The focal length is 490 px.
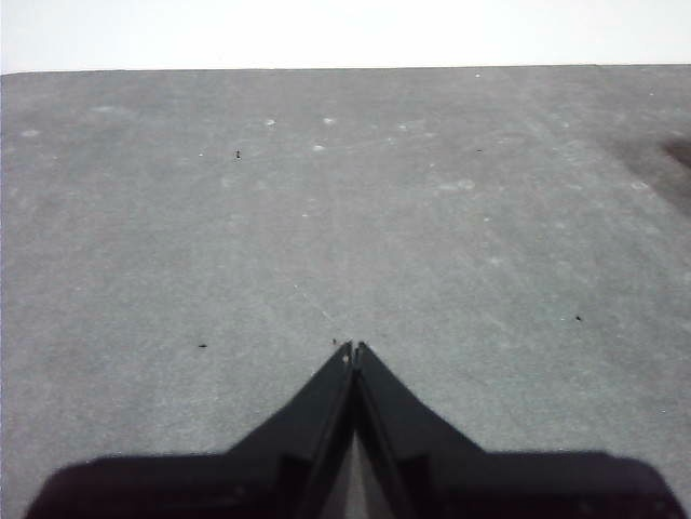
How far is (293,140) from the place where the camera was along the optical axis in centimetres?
49.7

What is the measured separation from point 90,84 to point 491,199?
0.515 m

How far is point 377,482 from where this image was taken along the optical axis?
0.093 metres

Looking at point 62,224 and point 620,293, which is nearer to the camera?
point 620,293

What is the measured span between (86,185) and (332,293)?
0.247 metres

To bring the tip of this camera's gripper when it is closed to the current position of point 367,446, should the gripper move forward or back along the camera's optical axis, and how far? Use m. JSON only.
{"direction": "back", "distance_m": 0.031}

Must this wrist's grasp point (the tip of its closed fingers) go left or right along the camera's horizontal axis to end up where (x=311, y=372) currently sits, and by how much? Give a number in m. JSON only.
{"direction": "left", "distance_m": 0.022}

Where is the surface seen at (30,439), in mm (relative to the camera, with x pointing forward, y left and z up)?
(222, 146, -81)

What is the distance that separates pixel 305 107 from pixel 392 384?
0.514 m

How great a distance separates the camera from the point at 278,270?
0.324m

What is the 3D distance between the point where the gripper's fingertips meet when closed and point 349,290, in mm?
177

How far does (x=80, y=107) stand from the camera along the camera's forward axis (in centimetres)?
55.1

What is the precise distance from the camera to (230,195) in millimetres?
403

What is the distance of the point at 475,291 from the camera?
12.32 inches

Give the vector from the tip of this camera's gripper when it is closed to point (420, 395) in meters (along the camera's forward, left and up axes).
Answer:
(0.113, -0.034, -0.041)

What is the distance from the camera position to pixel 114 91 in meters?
0.596

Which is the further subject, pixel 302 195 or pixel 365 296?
pixel 302 195

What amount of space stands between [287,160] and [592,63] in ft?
1.793

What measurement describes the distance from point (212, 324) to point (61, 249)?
0.139m

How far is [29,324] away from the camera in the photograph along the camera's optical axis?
279mm

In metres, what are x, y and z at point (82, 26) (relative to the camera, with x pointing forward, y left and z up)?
(0.629, 0.347, 0.299)

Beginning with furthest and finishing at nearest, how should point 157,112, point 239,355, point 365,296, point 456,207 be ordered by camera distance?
point 157,112 → point 456,207 → point 365,296 → point 239,355

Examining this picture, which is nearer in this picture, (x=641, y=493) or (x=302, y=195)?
(x=641, y=493)

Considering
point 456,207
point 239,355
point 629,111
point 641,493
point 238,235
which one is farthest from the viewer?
point 629,111

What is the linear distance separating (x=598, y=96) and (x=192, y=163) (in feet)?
1.651

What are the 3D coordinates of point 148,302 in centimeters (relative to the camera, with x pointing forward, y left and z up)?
(29.7, 12.4, -2.5)

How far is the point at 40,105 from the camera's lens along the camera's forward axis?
55.4 centimetres
